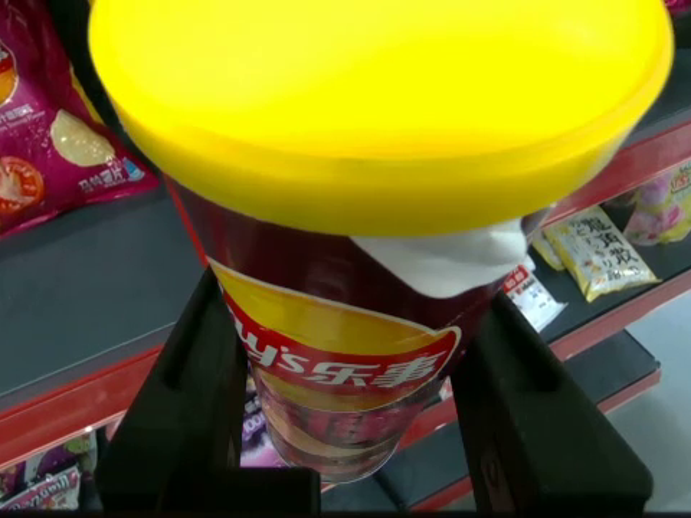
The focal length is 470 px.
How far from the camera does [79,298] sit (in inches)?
13.15

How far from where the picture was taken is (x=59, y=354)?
11.86 inches

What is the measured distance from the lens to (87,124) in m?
0.38

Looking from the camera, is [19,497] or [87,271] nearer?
[87,271]

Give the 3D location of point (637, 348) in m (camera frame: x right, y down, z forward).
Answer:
(0.704, 0.220, 1.185)

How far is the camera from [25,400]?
28.0cm

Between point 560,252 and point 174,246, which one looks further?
point 560,252

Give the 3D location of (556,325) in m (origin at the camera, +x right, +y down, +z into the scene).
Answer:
(0.335, 0.108, 0.773)

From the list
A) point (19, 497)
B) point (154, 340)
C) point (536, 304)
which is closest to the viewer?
point (154, 340)

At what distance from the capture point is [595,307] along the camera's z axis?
79.7 centimetres

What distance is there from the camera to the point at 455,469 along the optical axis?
1.02 metres

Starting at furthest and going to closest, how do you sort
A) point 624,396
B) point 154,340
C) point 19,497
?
point 624,396 → point 19,497 → point 154,340

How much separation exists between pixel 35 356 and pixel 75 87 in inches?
9.95

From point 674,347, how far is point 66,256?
1.49 meters

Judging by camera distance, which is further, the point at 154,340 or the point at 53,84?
the point at 53,84

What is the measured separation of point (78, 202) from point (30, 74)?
107 mm

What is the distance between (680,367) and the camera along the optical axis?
51.08 inches

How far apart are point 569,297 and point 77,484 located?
0.81 metres

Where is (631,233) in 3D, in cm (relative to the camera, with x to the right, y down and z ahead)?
(51.0, -4.5, 88.0)

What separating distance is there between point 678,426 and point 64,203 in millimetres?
1425

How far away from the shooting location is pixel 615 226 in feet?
2.91

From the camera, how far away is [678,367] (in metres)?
1.30

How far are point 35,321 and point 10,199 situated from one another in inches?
4.27
